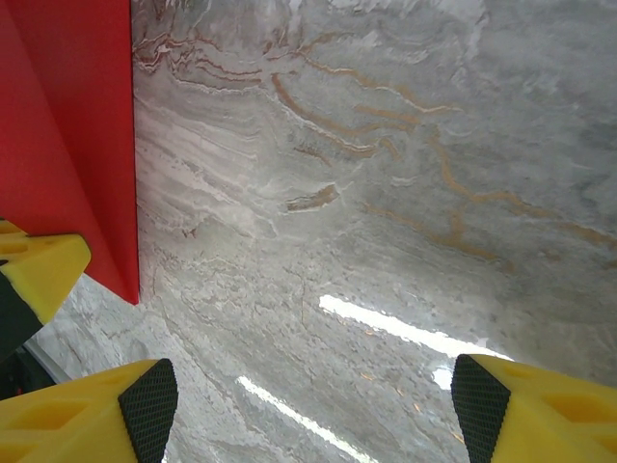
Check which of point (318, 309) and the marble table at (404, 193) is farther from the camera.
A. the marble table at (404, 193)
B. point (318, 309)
B
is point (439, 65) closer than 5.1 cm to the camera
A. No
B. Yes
A
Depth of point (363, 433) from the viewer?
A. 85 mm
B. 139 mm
B
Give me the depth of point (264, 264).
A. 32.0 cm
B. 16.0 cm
B
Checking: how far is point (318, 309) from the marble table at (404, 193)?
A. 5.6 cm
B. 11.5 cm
A
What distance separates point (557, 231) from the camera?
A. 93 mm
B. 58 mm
A
